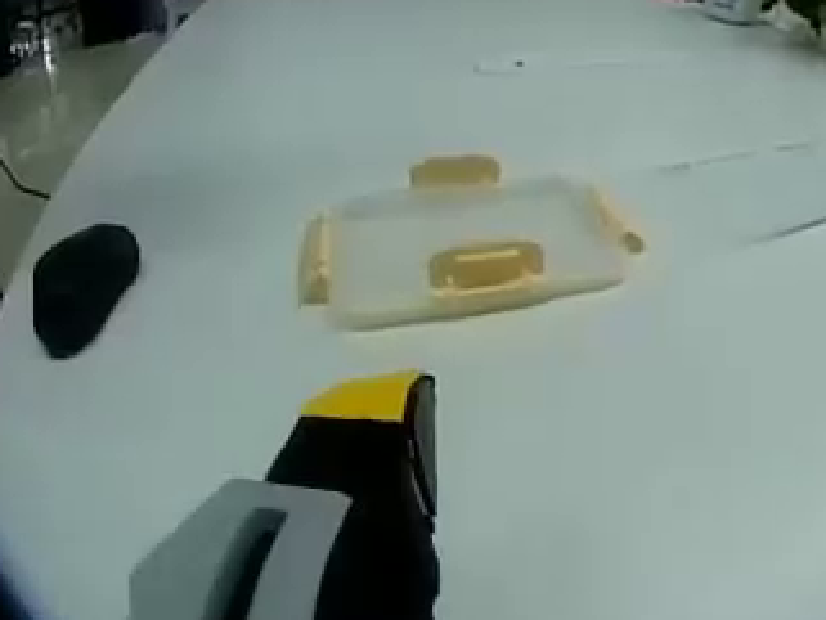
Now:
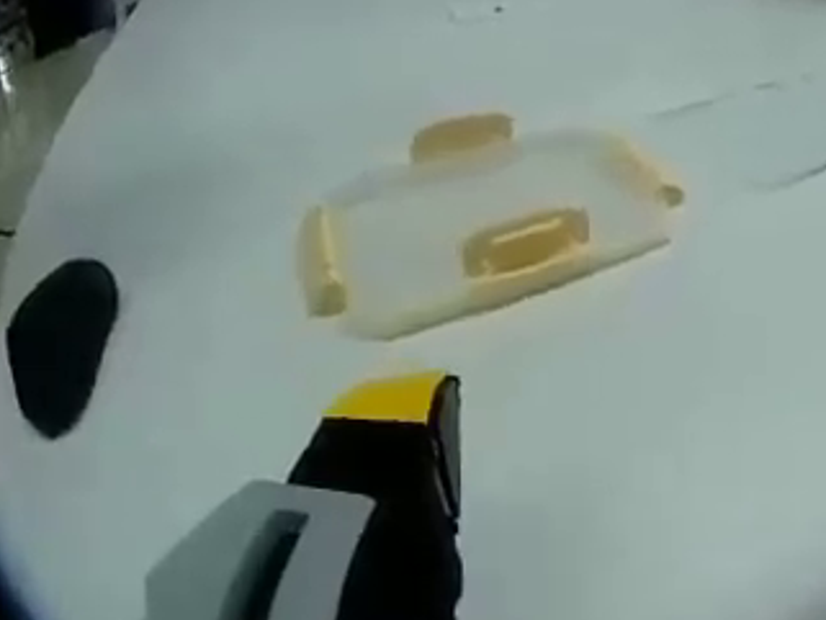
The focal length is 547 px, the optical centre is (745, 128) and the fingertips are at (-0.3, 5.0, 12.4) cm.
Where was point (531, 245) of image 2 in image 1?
[490, 268]
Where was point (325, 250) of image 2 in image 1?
[321, 251]
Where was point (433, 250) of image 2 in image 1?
[411, 263]
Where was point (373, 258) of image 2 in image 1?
[359, 263]
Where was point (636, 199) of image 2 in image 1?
[601, 242]
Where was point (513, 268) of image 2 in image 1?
[473, 287]
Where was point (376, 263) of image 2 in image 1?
[362, 267]
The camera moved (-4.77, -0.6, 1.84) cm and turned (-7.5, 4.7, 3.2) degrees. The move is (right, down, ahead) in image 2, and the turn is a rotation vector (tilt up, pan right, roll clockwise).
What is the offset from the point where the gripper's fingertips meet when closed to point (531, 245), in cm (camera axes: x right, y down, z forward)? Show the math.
Same point in image 1: (490, 268)
Lens distortion: too large to triangulate
Depth: about 21.4 cm
Right of the camera: about -9.0 cm
Down from the camera: about 4.9 cm
Offset = (right, down, depth) - fingertips = (-9.0, 4.9, 21.4) - (-0.3, 5.0, 12.4) = (-8.7, -0.1, 9.0) cm
If I closed now, would that point be between the fingertips? no
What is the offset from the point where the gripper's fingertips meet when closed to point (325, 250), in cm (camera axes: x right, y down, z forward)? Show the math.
Same point in image 1: (321, 251)
Lens distortion: too large to triangulate
Depth: about 18.6 cm
Right of the camera: about -18.7 cm
Down from the camera: about 5.5 cm
Offset = (right, down, depth) - fingertips = (-18.7, 5.5, 18.6) - (-0.3, 5.0, 12.4) = (-18.4, 0.5, 6.2) cm
If I closed now, would that point be between the fingertips? no
